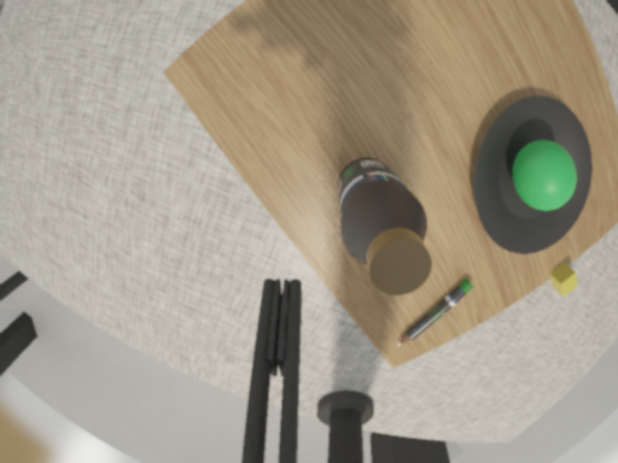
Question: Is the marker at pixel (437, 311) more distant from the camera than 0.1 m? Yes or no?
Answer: yes

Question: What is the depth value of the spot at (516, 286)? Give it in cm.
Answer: 31 cm

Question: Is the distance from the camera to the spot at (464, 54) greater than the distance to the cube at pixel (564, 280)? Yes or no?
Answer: no

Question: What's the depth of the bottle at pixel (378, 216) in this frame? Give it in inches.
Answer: 6 in

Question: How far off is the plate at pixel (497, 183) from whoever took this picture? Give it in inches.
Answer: 10 in

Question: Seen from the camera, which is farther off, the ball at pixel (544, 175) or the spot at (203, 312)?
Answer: the spot at (203, 312)

